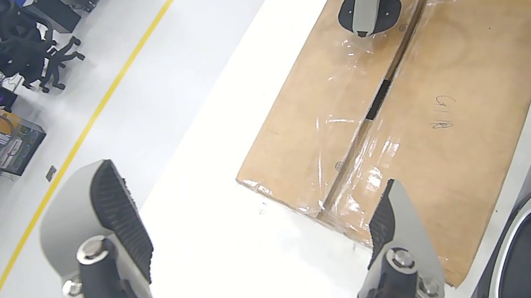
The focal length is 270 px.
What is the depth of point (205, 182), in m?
0.561
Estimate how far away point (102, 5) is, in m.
2.850
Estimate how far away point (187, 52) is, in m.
1.846
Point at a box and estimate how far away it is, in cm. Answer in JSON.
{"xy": [430, 108], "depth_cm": 25.0}
